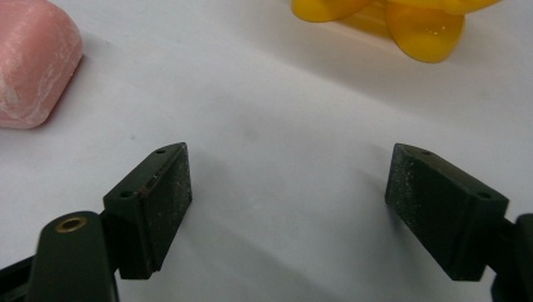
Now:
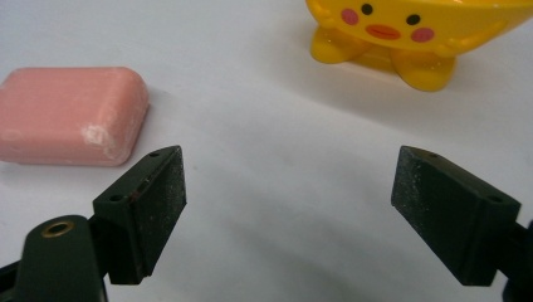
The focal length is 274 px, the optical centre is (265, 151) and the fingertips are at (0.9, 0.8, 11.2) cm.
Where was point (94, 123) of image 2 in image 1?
out of view
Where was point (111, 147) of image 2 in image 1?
[11, 102]
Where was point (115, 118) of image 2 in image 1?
[18, 64]
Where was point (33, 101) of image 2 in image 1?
out of view
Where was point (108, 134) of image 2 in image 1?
[6, 83]
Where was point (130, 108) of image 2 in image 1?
[46, 54]
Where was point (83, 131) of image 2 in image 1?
out of view
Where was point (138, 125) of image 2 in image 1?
[64, 79]
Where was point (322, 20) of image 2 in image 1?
out of view
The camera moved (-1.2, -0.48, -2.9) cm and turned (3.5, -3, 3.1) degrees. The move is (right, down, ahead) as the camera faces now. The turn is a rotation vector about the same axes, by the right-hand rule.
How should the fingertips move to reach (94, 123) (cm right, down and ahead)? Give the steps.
In image 1: out of view, so can't triangulate
Estimated depth ≈ 13.1 cm
Right of the camera = (x - centre x) * depth / focal length = (94 - 265) * 13.1 / 274 = -8.2 cm
Down from the camera = (y - centre y) * depth / focal length = (123 - 151) * 13.1 / 274 = -1.3 cm
Offset = (right, down, depth) - fingertips = (-8.2, -1.3, 13.1) - (0.9, 0.8, 11.2) = (-9.1, -2.1, 1.9) cm
If I closed now, would that point be between the fingertips? no
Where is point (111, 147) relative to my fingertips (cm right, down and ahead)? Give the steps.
In image 1: (11, 102)
Lens distortion: small
With the camera's turn undone = (11, 102) rotated by (-3.5, 3, -3.1) degrees = (36, 134)
Shift in x = 36 - 111 = -75 px
Pixels from centre = 36 - 265 = -229 px
Depth = (focal length * move right - pixels from centre * move ahead) / shift = (274 * (-1.2) - (-229) * (-2.9)) / (-75) = (-328.8 - 664.1) / (-75) = -992.9 / (-75) = 13.2 cm
Right of the camera = (x - centre x) * depth / focal length = (111 - 265) * 13.2 / 274 = -7.4 cm
Down from the camera = (y - centre y) * depth / focal length = (147 - 151) * 13.2 / 274 = -0.2 cm
Offset = (right, down, depth) - fingertips = (-7.4, -0.2, 13.2) - (0.9, 0.8, 11.2) = (-8.3, -1.0, 2.0) cm
If I closed now, would that point be between the fingertips? no
